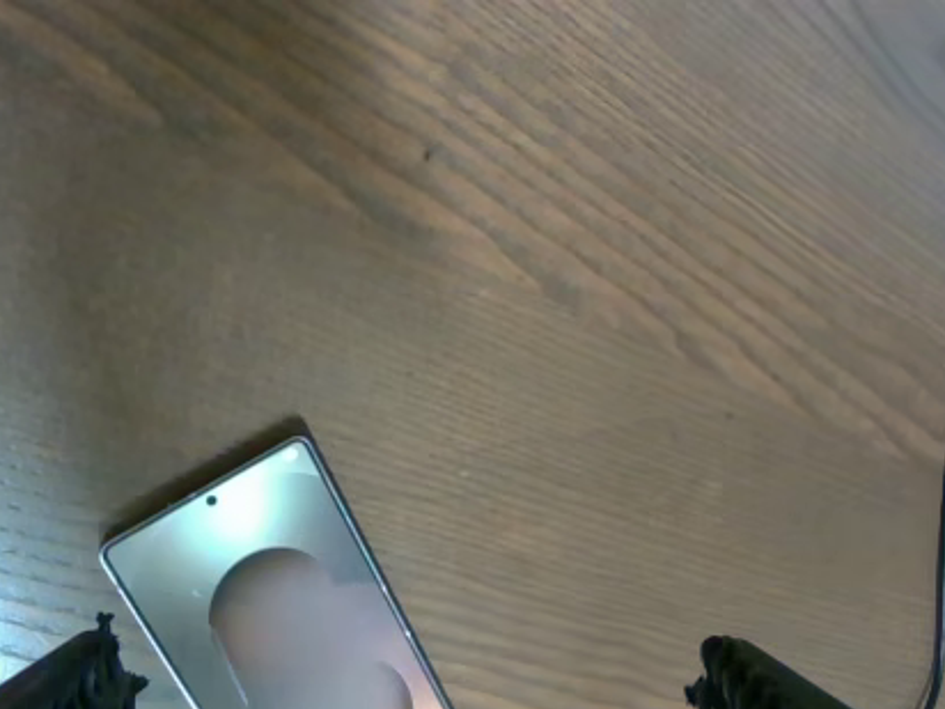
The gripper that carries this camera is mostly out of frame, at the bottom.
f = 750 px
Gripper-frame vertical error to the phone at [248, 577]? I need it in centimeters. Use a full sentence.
The up/down offset of the phone at [248, 577] from the tool axis, in the gripper's frame, is 10 centimeters down.
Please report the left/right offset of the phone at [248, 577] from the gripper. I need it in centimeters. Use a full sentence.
The left-right offset of the phone at [248, 577] with respect to the end effector is 7 centimeters left.
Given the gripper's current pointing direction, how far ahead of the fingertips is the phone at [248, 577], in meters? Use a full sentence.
For the fingertips to be even with the phone at [248, 577], the arm must advance 0.14 meters.
